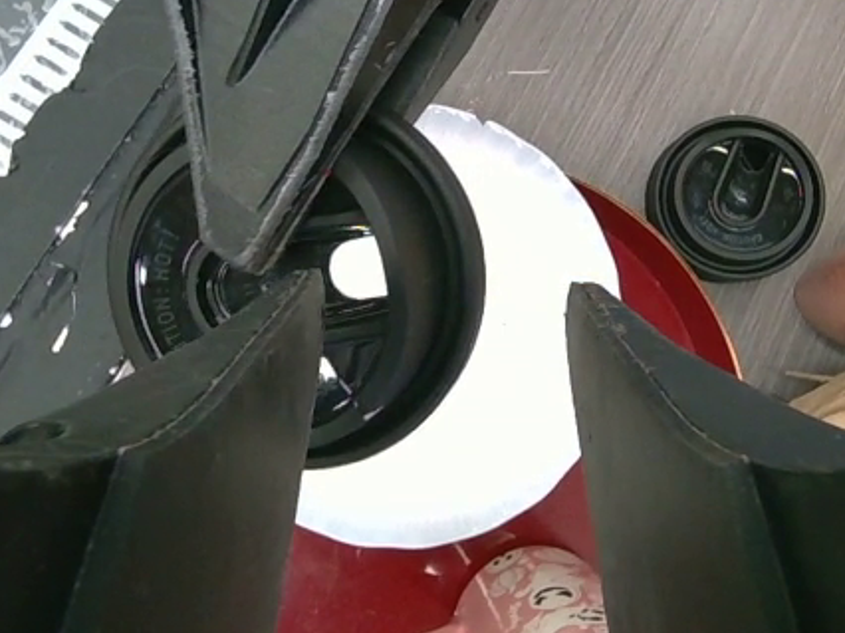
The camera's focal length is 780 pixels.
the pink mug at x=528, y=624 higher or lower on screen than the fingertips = Lower
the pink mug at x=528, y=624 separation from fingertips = 233 mm
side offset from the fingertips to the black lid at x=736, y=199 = Right: 149 mm
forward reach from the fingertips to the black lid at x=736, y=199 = 182 mm
